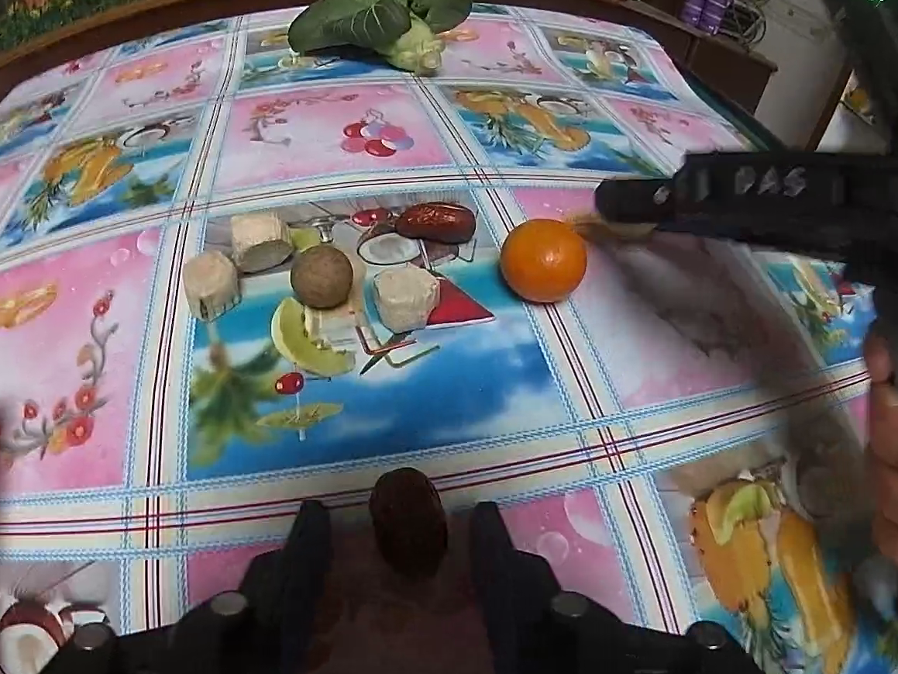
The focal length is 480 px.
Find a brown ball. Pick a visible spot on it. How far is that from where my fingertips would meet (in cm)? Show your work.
Where the fingertips would meet: pixel (399, 514), depth ~ 13.1 cm
Brown ball: pixel (321, 276), depth ~ 15.7 cm
Forward = object depth - fingertip depth = 15.7 - 13.1 = 2.6 cm
Right of the fingertips ~ -2.7 cm
Down from the fingertips ~ -7.3 cm
Straight-line distance = sqrt(forward**2 + right**2 + down**2) = sqrt(2.6**2 + (-2.7)**2 + (-7.3)**2) = 8.2 cm
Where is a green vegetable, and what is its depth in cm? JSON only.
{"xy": [394, 17], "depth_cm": 27.4}
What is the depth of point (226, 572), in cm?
11.9
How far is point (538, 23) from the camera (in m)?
0.380
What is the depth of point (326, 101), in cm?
27.3
